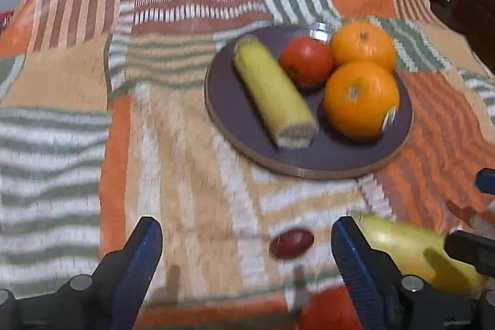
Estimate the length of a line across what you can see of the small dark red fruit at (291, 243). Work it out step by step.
Real span ≈ 2.9 cm
Opposite edges: (270, 252), (313, 234)
Apparent span = √((313 − 270)² + (252 − 234)²) = 47 px
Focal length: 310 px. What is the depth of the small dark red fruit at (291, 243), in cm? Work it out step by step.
Distance = focal length × real span ÷ apparent span = 310 × 2.9 ÷ 47 = 19.1 cm
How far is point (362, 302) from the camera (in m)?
0.08
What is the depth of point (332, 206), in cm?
20.8
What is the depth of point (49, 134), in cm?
22.9
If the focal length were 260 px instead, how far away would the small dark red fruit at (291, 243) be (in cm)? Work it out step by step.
Distance = focal length × real span ÷ apparent span = 260 × 2.9 ÷ 47 = 16.0 cm
